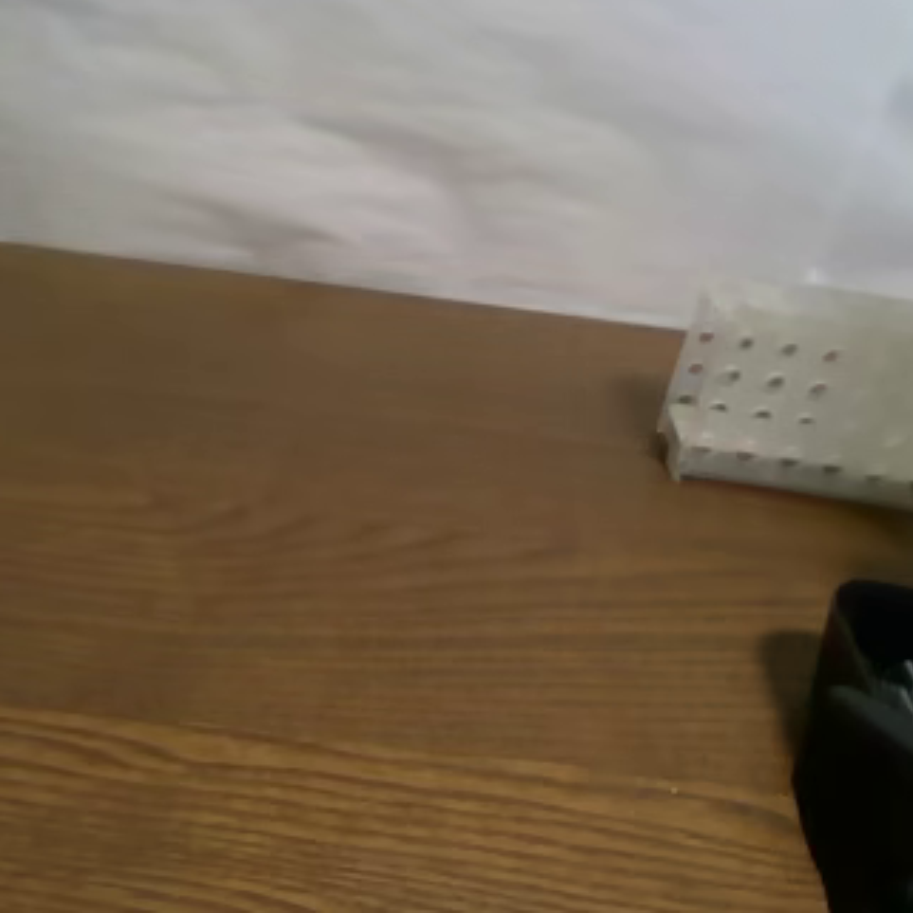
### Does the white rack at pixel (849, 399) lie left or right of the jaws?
right

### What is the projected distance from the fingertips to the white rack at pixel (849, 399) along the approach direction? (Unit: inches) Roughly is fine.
14 in

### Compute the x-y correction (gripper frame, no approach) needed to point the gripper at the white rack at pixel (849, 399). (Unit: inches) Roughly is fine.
right by 9 in; down by 5 in

